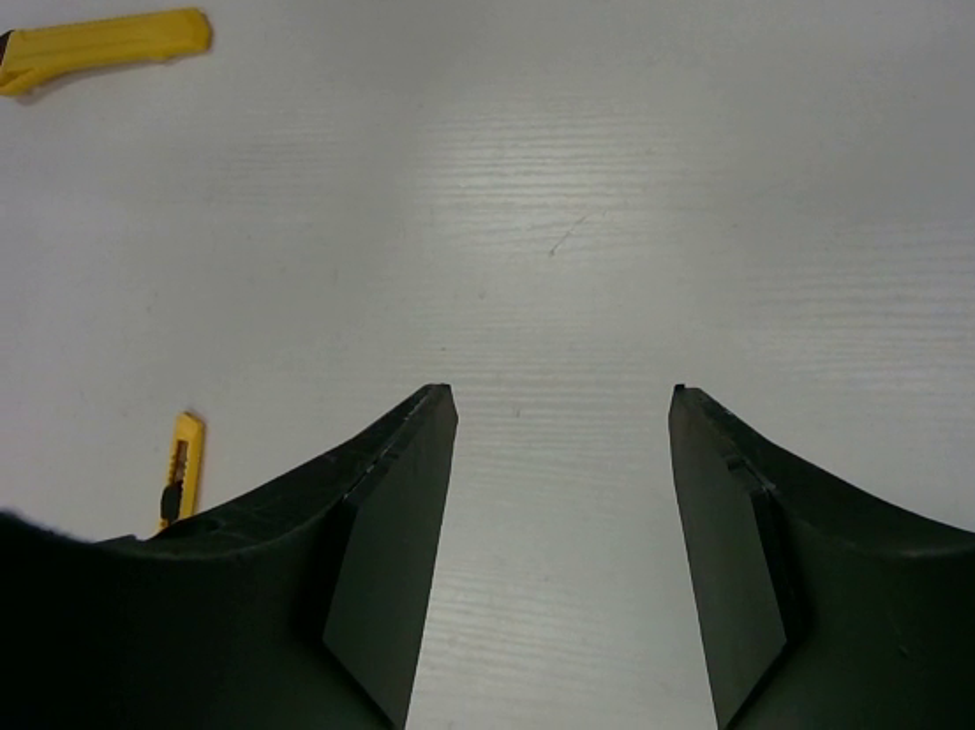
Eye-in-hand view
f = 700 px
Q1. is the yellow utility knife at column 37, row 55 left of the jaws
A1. yes

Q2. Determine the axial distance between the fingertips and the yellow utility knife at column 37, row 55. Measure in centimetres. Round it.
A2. 24 centimetres

